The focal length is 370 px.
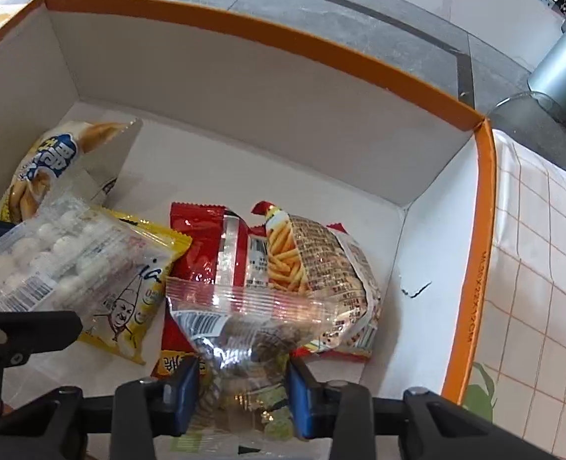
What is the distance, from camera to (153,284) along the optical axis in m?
0.201

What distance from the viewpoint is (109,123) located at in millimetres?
198

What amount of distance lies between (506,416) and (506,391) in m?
0.020

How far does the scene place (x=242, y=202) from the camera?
252mm

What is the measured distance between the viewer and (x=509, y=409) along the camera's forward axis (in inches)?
8.75

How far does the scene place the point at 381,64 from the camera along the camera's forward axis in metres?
0.171

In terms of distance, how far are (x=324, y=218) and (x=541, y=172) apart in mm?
273

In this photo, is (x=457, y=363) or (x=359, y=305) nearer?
(x=457, y=363)

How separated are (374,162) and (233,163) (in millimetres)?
99

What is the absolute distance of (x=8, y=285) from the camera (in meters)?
0.124

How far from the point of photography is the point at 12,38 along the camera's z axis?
17.1 cm

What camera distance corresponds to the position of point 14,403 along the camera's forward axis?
17.0 centimetres

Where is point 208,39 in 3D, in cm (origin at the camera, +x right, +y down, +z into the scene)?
(-3.9, -10.9, 18.9)

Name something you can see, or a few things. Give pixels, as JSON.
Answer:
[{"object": "clear nut bag", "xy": [244, 335]}]

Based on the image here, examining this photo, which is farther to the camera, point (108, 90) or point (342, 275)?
point (108, 90)

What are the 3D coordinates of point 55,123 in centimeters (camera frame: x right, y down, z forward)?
(-18.3, -9.4, 25.8)

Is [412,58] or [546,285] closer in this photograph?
[546,285]

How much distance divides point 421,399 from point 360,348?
0.120 metres
